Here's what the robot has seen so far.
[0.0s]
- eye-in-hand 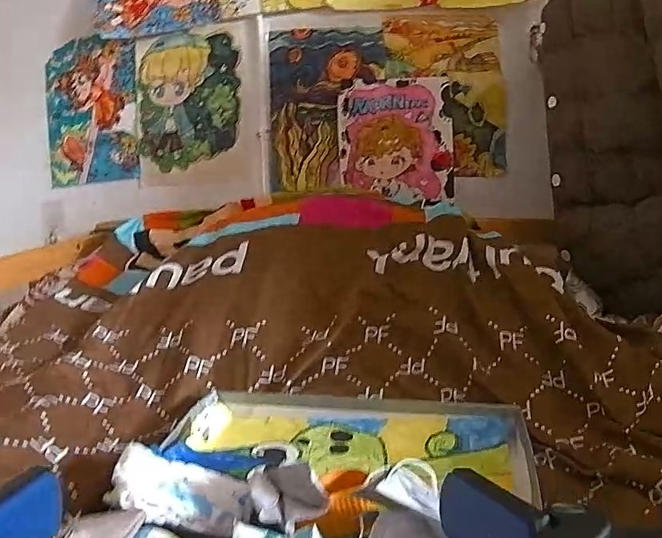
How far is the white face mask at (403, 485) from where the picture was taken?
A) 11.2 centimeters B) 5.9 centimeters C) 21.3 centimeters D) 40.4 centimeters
D) 40.4 centimeters
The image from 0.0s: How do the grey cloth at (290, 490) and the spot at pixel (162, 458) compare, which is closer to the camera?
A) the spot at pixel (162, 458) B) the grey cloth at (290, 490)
B) the grey cloth at (290, 490)
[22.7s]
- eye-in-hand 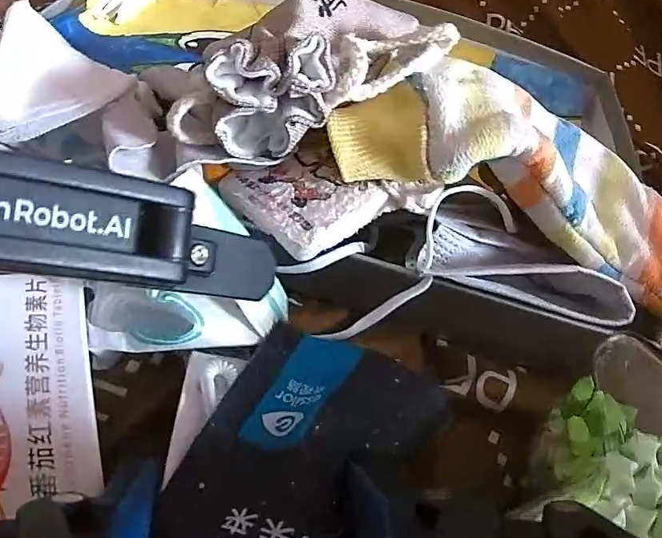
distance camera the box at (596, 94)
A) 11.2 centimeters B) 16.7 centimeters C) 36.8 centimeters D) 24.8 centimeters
C) 36.8 centimeters
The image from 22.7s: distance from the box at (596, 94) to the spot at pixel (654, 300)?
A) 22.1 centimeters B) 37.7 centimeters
A) 22.1 centimeters
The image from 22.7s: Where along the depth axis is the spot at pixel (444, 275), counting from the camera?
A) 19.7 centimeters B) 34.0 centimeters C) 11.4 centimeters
A) 19.7 centimeters
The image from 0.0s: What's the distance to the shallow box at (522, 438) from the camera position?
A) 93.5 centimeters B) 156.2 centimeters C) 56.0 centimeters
C) 56.0 centimeters
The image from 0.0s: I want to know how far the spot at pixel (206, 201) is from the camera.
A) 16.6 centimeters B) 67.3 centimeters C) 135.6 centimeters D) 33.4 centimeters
C) 135.6 centimeters
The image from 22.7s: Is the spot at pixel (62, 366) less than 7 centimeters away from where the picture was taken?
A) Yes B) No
B) No
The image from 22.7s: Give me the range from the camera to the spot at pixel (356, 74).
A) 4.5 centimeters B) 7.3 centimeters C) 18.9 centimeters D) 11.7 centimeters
C) 18.9 centimeters
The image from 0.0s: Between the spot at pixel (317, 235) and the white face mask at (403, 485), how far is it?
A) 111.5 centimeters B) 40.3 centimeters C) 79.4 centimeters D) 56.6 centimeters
D) 56.6 centimeters
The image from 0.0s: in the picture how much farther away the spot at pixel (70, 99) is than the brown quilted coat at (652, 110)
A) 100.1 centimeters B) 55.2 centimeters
B) 55.2 centimeters
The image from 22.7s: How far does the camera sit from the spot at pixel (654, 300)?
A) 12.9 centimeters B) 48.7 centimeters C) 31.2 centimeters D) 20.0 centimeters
D) 20.0 centimeters
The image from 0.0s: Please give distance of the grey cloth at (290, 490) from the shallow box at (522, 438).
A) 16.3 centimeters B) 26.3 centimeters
B) 26.3 centimeters
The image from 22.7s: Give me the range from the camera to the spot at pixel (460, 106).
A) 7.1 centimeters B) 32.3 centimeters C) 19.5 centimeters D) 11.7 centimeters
C) 19.5 centimeters
